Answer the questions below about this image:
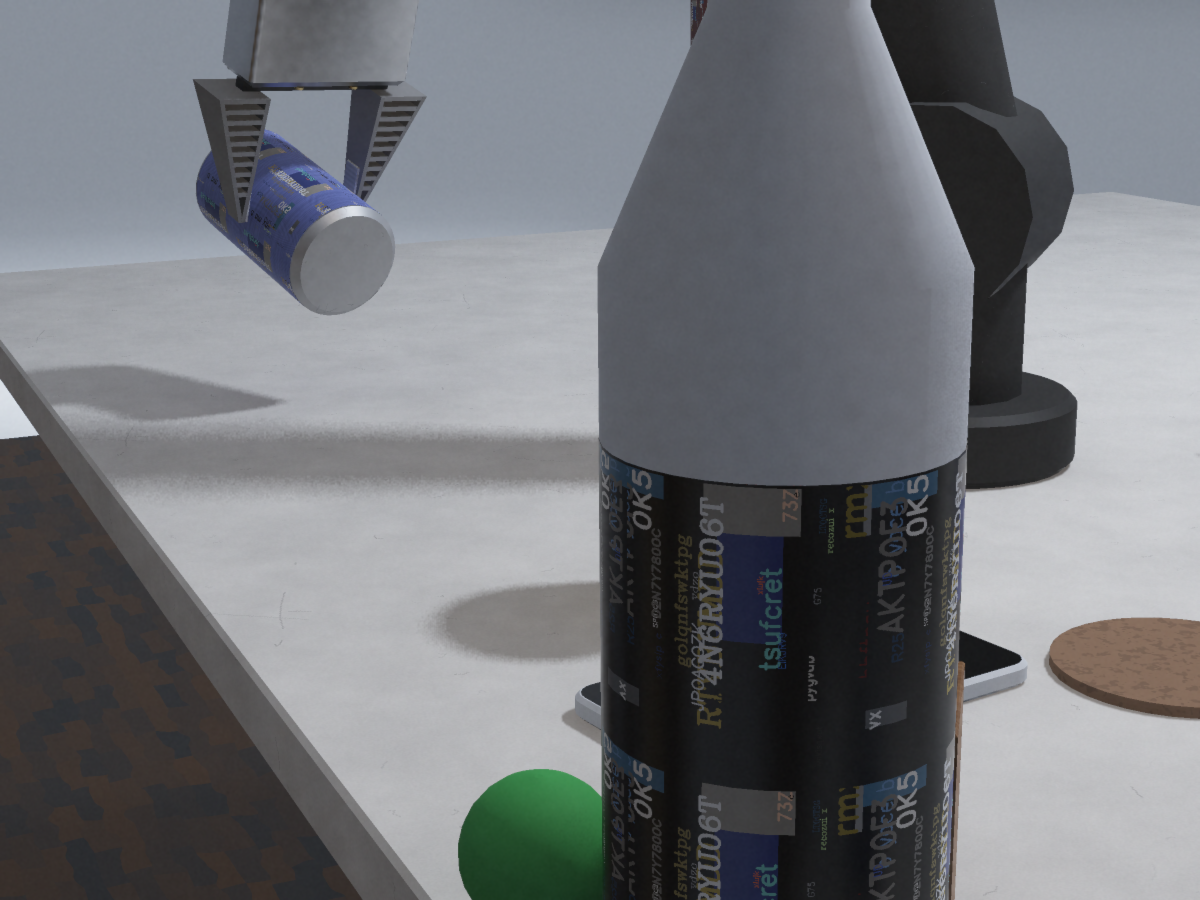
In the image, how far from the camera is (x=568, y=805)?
18.80 inches

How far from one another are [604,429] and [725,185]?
2.31 inches

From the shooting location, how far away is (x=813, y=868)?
376 mm

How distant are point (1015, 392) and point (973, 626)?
241 mm

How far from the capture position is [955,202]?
868 mm

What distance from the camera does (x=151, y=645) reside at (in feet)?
10.760

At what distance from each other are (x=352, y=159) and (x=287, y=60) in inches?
3.72

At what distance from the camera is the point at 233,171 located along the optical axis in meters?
1.024

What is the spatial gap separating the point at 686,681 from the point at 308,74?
70.9 cm

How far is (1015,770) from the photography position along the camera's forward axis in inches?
23.17

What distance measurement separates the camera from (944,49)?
875mm

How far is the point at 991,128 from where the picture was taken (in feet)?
2.801

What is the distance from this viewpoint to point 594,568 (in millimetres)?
786

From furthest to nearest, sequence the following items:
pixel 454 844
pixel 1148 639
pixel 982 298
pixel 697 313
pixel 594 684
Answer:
pixel 982 298, pixel 1148 639, pixel 594 684, pixel 454 844, pixel 697 313

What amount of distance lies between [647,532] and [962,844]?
0.216 meters

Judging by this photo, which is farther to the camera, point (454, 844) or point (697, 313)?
point (454, 844)

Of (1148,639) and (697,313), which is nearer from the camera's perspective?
(697,313)

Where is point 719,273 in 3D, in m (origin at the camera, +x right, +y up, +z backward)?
(0.022, 0.033, -0.351)

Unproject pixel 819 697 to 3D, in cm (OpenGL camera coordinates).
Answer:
(4.3, -4.8, -36.7)

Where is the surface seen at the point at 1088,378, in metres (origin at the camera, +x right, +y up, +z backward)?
(0.292, 0.043, -1.126)

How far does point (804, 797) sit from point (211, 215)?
79.0 centimetres

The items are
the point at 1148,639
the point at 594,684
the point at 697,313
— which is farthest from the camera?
the point at 1148,639

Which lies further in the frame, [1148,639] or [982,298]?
[982,298]
